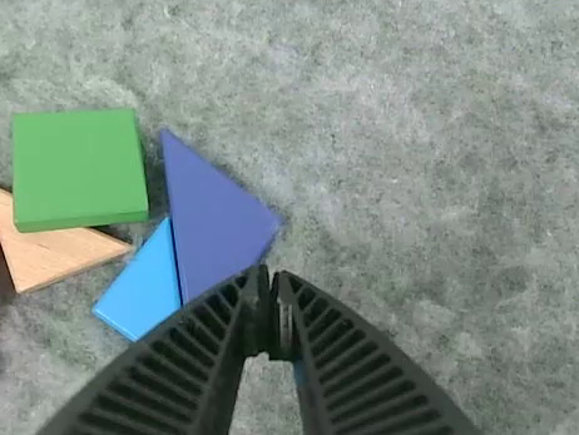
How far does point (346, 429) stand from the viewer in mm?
88

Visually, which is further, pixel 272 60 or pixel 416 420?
pixel 272 60

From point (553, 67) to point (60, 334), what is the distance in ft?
0.64

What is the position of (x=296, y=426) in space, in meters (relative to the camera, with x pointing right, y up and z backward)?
(0.002, -0.062, -0.171)

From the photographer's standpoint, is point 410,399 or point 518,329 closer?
point 410,399

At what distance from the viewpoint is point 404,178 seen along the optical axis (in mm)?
192

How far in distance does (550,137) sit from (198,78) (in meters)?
0.13

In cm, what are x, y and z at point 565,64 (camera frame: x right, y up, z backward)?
(10.6, 5.9, -21.2)

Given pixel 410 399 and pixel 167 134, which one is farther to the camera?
pixel 167 134

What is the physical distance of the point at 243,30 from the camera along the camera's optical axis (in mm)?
195

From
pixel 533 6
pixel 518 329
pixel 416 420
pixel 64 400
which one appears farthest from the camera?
pixel 533 6

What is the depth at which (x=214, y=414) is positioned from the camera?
0.317ft

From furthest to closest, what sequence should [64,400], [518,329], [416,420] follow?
[518,329]
[64,400]
[416,420]

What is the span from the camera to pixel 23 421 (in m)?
0.16

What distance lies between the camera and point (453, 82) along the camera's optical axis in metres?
0.20

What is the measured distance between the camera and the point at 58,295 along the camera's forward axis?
0.17 metres

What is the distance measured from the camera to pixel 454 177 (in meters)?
0.20

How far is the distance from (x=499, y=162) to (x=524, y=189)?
0.01 meters

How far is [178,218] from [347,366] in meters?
0.08

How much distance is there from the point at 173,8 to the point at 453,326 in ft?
0.47

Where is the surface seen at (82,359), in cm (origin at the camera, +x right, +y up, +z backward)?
(-5.9, -4.0, -16.6)

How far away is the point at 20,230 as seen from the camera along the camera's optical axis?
16.0 centimetres
